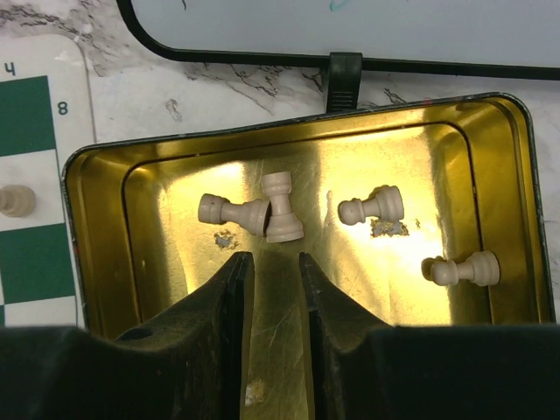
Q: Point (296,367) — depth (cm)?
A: 19 cm.
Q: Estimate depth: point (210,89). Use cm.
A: 19 cm.
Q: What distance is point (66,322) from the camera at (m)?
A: 0.19 m.
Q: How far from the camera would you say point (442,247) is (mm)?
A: 182 mm.
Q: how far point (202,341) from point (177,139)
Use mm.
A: 88 mm.
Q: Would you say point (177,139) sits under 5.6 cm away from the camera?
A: No.
